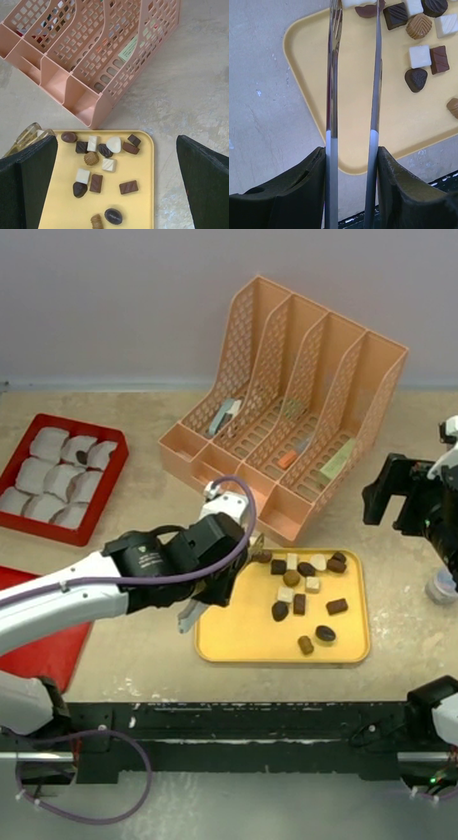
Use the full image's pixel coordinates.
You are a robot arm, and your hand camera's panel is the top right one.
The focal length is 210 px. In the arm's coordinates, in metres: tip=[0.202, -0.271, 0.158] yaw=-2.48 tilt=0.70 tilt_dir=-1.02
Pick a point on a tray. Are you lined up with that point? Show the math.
Tray: pixel (349, 95)
Going straight down, the gripper lands at: (347, 120)
Error right in the image ~ 0.002 m
Error up in the image ~ 0.037 m
Image right, in the arm's axes = (cos(yaw), sin(yaw)) = (cos(-2.48), sin(-2.48)) = (-0.789, -0.614)
Image up, in the arm's axes = (-sin(yaw), cos(yaw)) = (0.614, -0.789)
Move = error right * image right + error up * image up = 0.002 * (-0.789, -0.614) + 0.037 * (0.614, -0.789) = (0.021, -0.030) m
Target = tip + move = (0.202, -0.271) + (0.021, -0.030) = (0.223, -0.301) m
Length of the move = sqrt(0.021**2 + (-0.030)**2) = 0.037 m
Lined up (within 0.02 m)? 0.037 >= 0.02, so no
